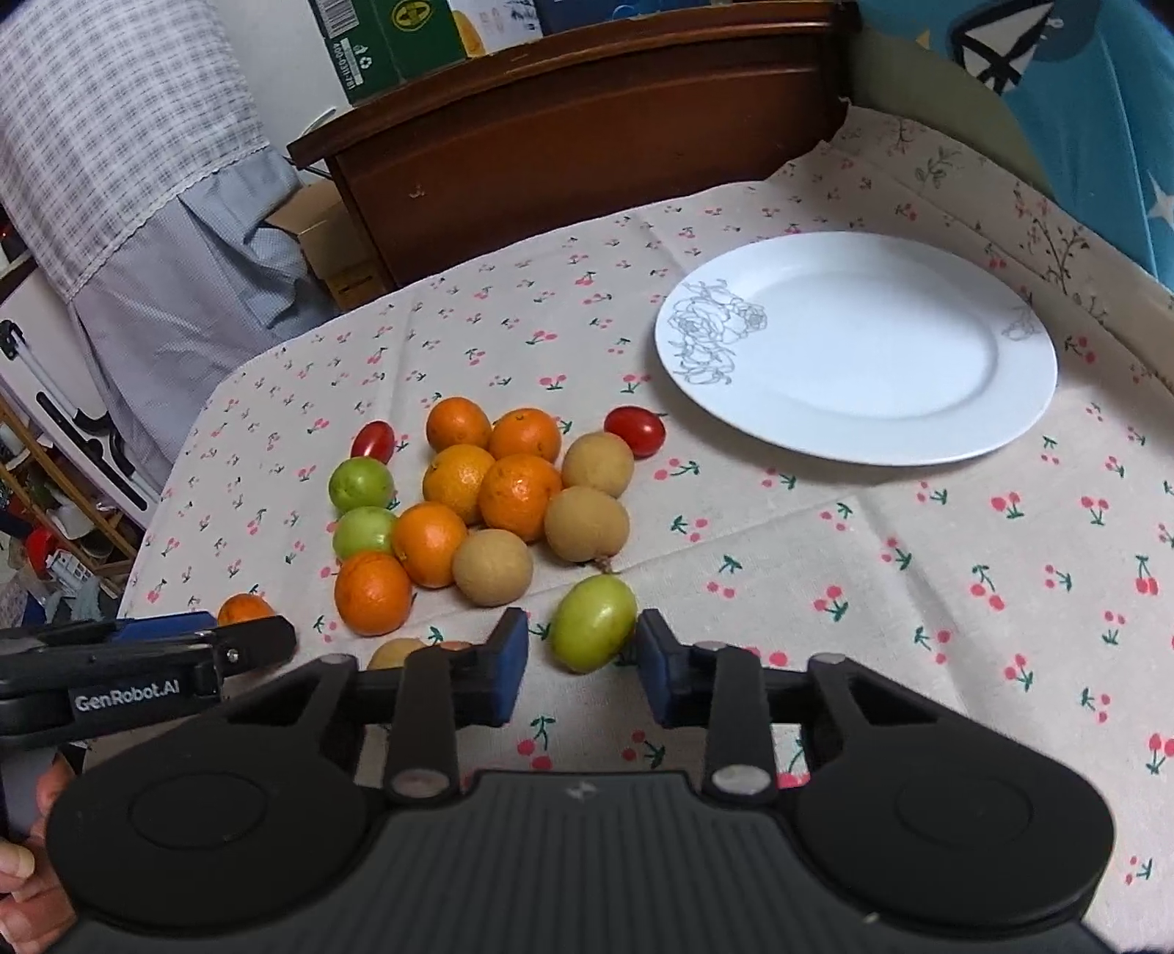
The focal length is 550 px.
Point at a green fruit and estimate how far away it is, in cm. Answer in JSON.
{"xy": [593, 622], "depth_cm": 16.0}
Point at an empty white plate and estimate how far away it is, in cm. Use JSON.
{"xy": [1019, 382], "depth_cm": 17.7}
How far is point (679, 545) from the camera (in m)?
0.190
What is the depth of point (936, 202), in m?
0.253
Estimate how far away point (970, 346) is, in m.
0.207
